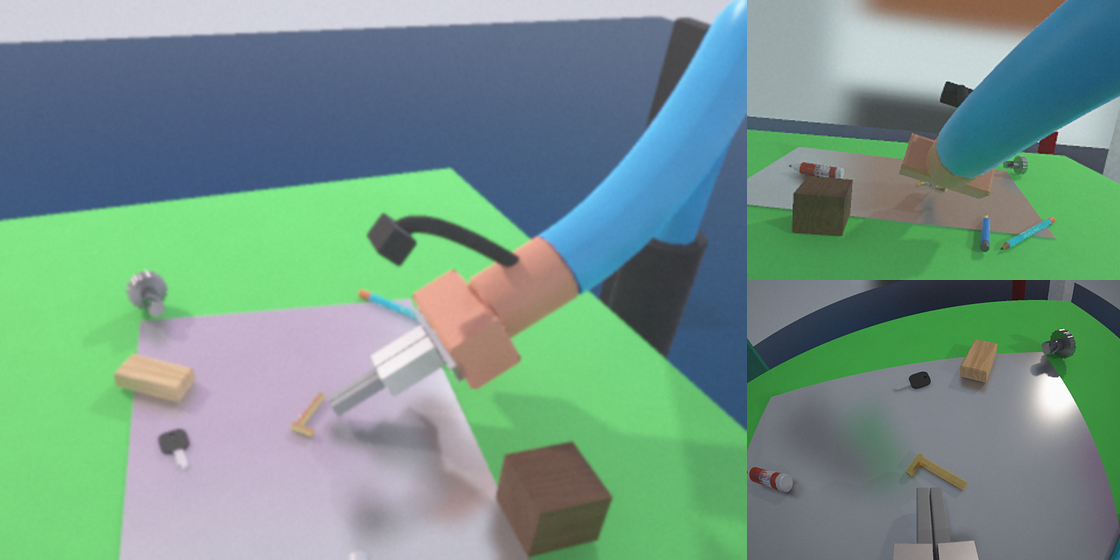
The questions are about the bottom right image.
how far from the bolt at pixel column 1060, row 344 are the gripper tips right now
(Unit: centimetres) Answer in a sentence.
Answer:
Measured at the fingertips, my distance to the bolt at pixel column 1060, row 344 is 22.7 cm.
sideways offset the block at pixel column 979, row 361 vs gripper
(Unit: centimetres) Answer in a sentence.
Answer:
I need to move sideways to line up with the block at pixel column 979, row 361, and the move is 6.0 cm to the right.
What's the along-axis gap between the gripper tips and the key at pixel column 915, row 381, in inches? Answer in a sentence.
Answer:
The approach depth from the fingertips to the key at pixel column 915, row 381 is about 4.5 in.
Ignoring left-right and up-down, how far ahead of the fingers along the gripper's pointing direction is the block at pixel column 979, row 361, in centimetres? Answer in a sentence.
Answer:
Only counting the approach direction, the block at pixel column 979, row 361 is forward of the fingertip plane by 10.5 cm.
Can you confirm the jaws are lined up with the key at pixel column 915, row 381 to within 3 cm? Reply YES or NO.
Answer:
NO
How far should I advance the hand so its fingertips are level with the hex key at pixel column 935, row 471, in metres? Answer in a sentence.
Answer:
In the gripper's forward direction, the gap from the tips to the hex key at pixel column 935, row 471 measures 0.019 m.
